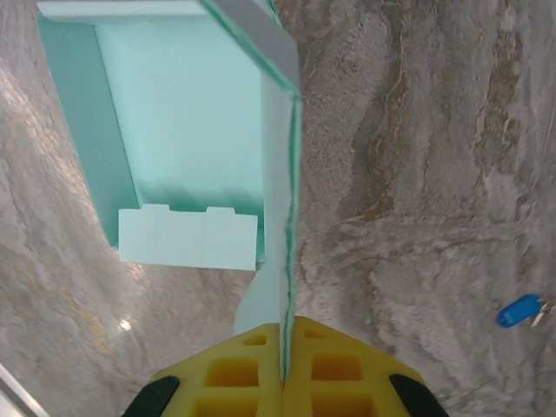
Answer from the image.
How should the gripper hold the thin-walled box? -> Gently, so the thin walls don't crumple.
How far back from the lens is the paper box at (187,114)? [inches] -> 8.4 inches
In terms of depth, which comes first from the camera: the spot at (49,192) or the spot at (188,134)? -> the spot at (188,134)
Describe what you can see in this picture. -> Yellow gripper fingers are pinching the edge of an open, pale mint-green box. Below is a grey and brown marbled surface. A small blue object with a metallic part lies off to the right.
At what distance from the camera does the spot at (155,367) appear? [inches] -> 12.4 inches
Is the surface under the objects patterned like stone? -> Yes, it has a grey and brown veined stone pattern.
